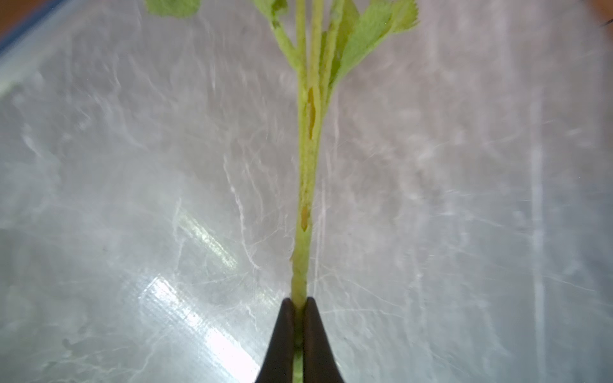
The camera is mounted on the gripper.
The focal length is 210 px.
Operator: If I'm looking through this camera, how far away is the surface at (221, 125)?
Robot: around 16.7 cm
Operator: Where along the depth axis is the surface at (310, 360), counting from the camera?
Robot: around 6.2 cm
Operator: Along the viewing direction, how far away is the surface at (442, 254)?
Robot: around 18.9 cm
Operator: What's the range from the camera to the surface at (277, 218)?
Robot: around 17.0 cm
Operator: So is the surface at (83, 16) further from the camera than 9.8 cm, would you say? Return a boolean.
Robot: true
